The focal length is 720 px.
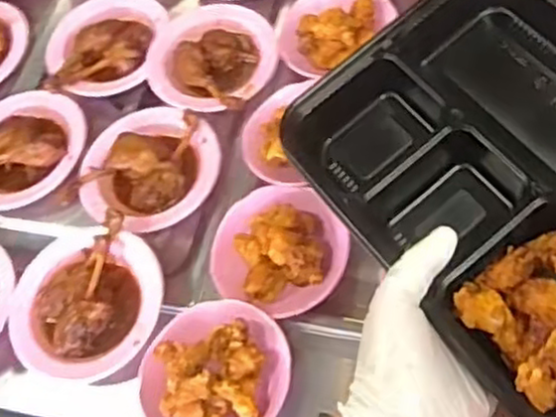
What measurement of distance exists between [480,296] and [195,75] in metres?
0.489

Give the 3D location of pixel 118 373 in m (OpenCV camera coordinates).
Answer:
(-0.141, 0.148, 0.691)

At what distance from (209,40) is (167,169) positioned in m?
0.166

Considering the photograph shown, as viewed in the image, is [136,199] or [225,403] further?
[136,199]

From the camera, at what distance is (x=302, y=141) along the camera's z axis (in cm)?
48.7

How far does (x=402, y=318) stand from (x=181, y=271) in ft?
1.352

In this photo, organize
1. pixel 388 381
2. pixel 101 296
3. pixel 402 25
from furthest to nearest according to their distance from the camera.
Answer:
pixel 101 296
pixel 402 25
pixel 388 381

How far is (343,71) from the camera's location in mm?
481

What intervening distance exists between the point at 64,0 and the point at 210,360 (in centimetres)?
53.8

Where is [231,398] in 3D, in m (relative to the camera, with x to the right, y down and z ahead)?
(-0.037, 0.161, 0.639)

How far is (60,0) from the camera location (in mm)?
949

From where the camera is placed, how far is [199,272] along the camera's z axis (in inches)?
29.25

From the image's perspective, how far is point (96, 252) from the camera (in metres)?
0.726

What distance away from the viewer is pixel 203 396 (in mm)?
631

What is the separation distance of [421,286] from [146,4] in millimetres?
601

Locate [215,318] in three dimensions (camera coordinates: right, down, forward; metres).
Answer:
(-0.054, 0.098, 0.675)

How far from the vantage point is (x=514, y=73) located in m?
0.486

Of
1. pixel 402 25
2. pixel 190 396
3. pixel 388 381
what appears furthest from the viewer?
pixel 190 396

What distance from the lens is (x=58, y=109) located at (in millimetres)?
827

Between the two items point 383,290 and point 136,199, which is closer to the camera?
point 383,290

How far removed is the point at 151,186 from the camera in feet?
2.431

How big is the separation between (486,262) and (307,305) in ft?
0.944
